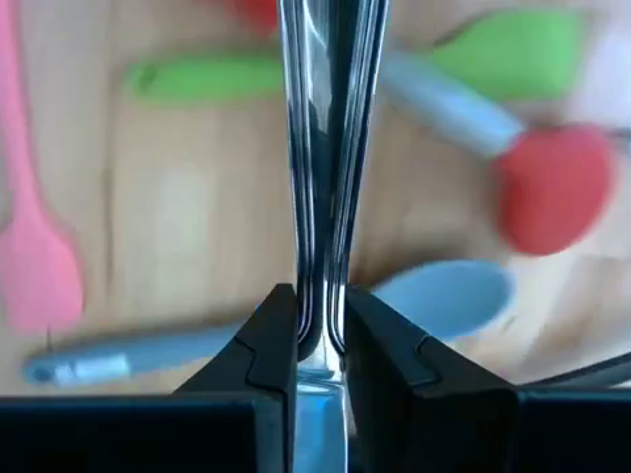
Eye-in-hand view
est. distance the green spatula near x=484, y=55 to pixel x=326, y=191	15.4 cm
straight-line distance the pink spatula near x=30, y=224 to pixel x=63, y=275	3.1 cm
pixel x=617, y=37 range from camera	21.9 cm
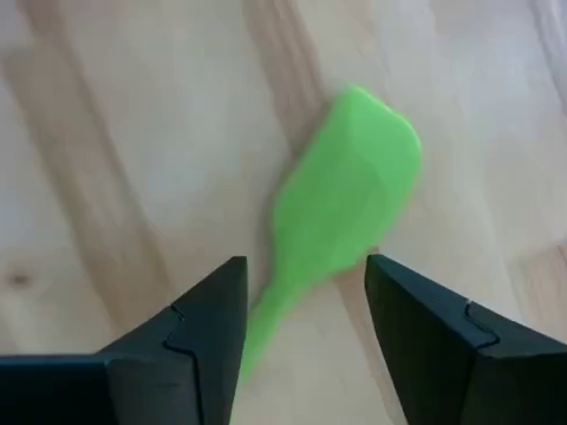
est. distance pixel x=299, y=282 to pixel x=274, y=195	3.3 cm
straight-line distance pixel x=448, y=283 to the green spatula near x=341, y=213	4.9 cm
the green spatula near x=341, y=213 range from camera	13.7 cm
